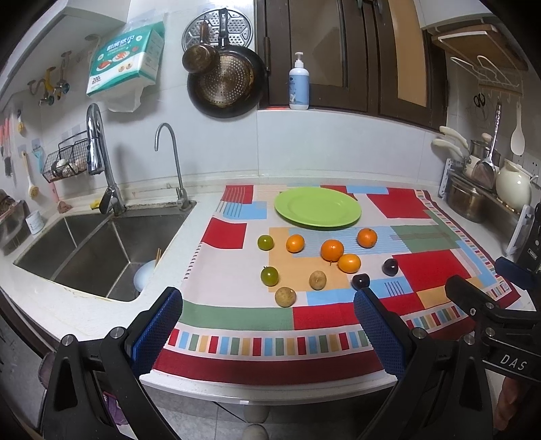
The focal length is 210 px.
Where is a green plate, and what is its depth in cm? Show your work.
Position in the image: (310, 205)
Endpoints: (274, 201), (361, 212)
Size in the image = sqrt((361 - 274)^2 + (212 - 201)^2) = 88 px
Real size ≈ 21.9 cm
Distance = focal length * real size / size in the image = 210 * 21.9 / 88 = 52.3 cm
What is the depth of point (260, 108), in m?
0.578
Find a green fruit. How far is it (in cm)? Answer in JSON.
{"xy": [269, 274], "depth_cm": 30.1}
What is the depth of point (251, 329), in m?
0.245
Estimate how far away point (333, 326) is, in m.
0.243
